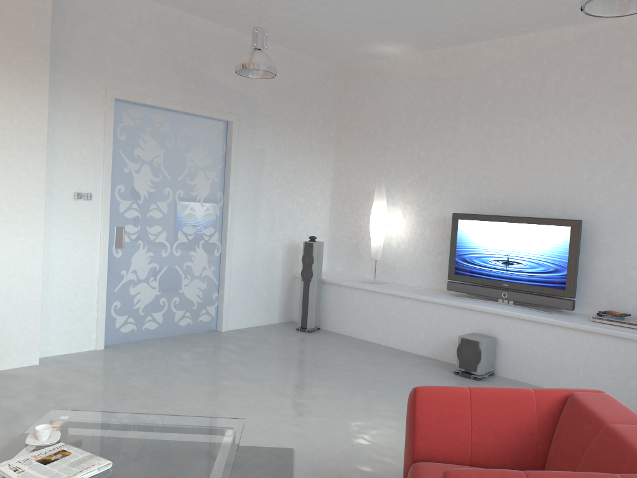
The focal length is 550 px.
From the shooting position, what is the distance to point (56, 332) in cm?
514

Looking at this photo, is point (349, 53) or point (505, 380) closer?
point (505, 380)

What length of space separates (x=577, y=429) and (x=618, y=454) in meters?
0.31

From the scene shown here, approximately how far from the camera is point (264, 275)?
22.8 ft

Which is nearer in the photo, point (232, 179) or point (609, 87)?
point (609, 87)

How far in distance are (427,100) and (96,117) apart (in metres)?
3.75

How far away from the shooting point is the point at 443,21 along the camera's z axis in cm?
562

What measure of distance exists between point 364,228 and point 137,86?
3324mm

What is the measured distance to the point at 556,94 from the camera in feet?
18.4

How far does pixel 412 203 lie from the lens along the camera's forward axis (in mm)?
6814

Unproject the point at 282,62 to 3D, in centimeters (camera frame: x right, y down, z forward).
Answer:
(-45, -220, 689)

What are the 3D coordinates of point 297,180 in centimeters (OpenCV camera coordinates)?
(-27, -77, 725)

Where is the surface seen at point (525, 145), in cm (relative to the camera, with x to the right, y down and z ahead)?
(219, -99, 584)

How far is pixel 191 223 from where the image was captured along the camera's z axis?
623 cm

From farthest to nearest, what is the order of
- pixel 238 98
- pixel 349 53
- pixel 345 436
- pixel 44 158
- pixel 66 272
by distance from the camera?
1. pixel 349 53
2. pixel 238 98
3. pixel 66 272
4. pixel 44 158
5. pixel 345 436

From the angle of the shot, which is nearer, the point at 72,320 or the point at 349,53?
the point at 72,320

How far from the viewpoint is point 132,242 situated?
5721 mm

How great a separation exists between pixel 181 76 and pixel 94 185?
151cm

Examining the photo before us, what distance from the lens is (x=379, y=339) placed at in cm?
640

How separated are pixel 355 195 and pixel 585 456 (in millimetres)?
5446

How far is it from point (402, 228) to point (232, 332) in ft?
7.98

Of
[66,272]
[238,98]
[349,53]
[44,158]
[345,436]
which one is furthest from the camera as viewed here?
[349,53]

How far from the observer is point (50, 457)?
2.49 metres
